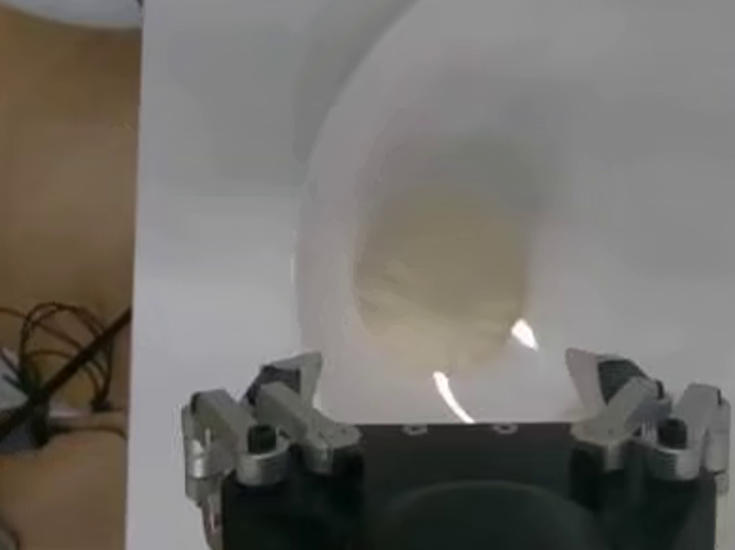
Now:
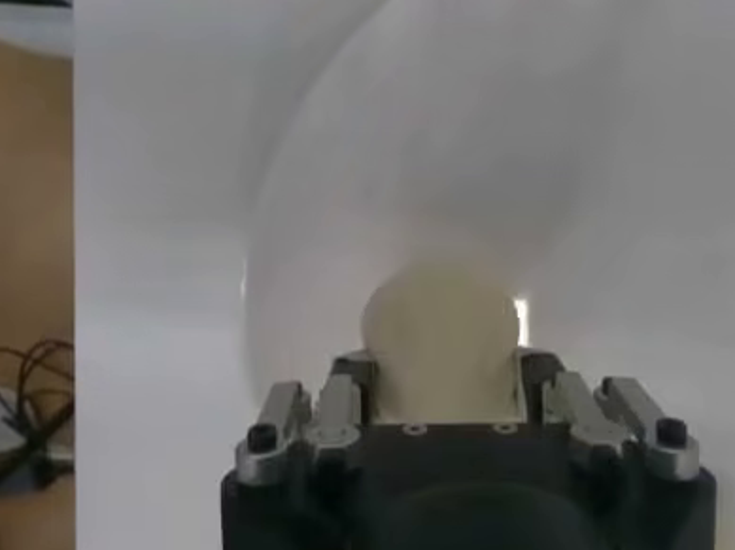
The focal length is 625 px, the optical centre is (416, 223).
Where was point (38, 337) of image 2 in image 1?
[39, 299]
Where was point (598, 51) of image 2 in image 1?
[613, 43]
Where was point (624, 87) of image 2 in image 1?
[634, 76]
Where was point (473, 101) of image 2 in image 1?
[503, 82]
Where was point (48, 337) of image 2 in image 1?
[49, 300]
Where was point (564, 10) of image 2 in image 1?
[586, 6]
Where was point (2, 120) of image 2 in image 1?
[7, 84]
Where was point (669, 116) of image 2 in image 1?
[671, 102]
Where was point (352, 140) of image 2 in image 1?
[396, 113]
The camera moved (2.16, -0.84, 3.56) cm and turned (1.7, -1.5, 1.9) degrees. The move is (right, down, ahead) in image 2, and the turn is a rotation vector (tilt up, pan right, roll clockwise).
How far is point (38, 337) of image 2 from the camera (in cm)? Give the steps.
Same point in image 1: (39, 299)
Lens distortion: small
Corrected for the turn = (39, 299) rotated by (-1.7, 1.5, -1.9) degrees = (62, 329)
Parallax in x = 62 - 38 = 24 px
Pixels from centre = 62 - 416 = -354 px
Depth = (focal length · move right - pixels from centre · move ahead) / parallax = (625 · 2.16 - (-354) · 3.56) / 24 = (1350 - (-1260.24)) / 24 = 2610.24 / 24 = 108.8 cm
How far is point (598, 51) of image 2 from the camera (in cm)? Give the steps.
Same point in image 1: (613, 43)
Lens distortion: small
Corrected for the turn = (613, 43) rotated by (-1.7, 1.5, -1.9) degrees = (624, 55)
Parallax in x = 624 - 598 = 26 px
Pixels from centre = 624 - 416 = 208 px
Depth = (focal length · move right - pixels from centre · move ahead) / parallax = (625 · 2.16 - 208 · 3.56) / 26 = (1350 - 740.48) / 26 = 609.52 / 26 = 23.4 cm
